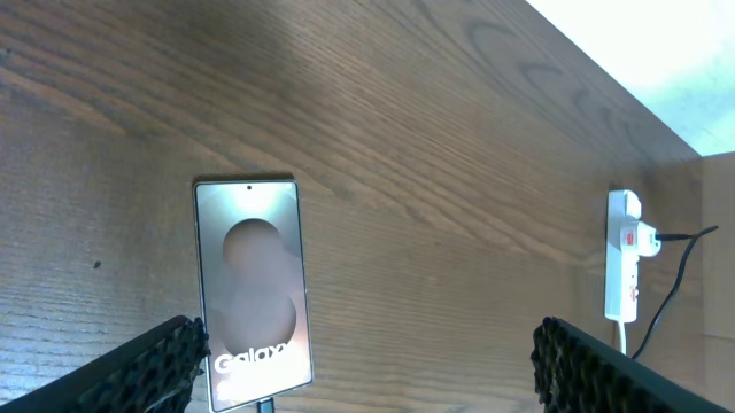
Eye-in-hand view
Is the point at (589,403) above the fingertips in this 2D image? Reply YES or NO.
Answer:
NO
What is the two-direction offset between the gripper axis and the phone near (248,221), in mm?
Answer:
left 91 mm / down 61 mm
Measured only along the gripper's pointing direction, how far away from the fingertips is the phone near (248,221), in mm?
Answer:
175 mm
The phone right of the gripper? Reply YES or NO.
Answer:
NO
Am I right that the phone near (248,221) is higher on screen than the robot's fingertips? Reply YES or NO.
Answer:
YES
